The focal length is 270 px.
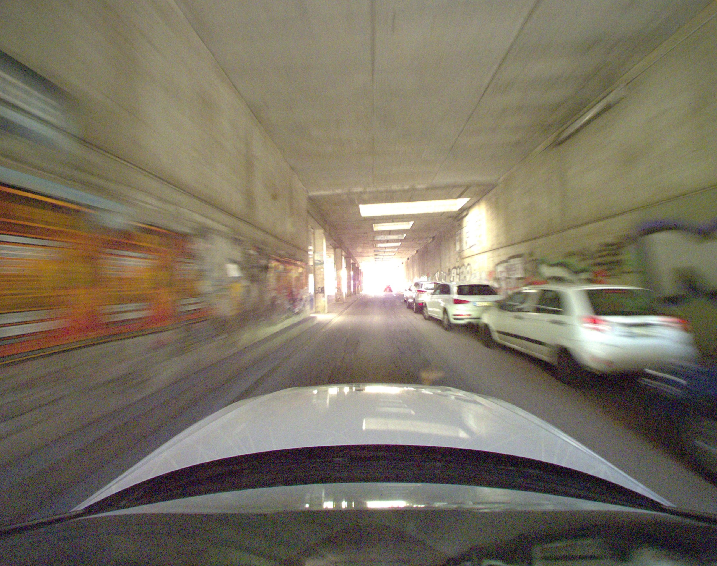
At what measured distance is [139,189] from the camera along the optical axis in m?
2.80

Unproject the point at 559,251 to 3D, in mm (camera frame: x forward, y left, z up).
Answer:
(6866, -5018, 758)

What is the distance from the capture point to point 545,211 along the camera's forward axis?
734 cm

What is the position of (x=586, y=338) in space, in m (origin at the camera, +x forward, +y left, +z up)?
(3.75, -3.11, -0.79)

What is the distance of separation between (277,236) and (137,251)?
167 inches

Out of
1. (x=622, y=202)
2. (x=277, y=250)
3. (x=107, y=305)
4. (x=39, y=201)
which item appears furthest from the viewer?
(x=277, y=250)

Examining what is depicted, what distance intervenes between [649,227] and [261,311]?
7401mm

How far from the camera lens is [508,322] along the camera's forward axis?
5.43 meters

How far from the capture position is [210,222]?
4.03m

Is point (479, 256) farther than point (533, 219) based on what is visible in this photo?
Yes

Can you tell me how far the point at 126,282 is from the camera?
2.63m

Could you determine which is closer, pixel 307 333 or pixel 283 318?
pixel 283 318

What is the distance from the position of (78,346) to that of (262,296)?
11.9ft

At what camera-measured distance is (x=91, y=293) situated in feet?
7.54

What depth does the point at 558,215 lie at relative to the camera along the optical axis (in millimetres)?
6847

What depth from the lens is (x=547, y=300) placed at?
4.80 meters

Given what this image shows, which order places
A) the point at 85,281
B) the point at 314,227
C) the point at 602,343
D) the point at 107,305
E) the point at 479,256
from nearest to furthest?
the point at 85,281
the point at 107,305
the point at 602,343
the point at 479,256
the point at 314,227

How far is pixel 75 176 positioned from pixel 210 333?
2.40 metres

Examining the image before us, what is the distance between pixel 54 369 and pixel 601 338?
5.84 meters

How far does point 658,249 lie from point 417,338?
5.00m

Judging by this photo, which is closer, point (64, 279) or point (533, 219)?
point (64, 279)

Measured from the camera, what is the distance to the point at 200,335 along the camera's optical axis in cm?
373

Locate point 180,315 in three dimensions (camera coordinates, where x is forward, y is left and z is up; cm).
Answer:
(332, 227, -42)
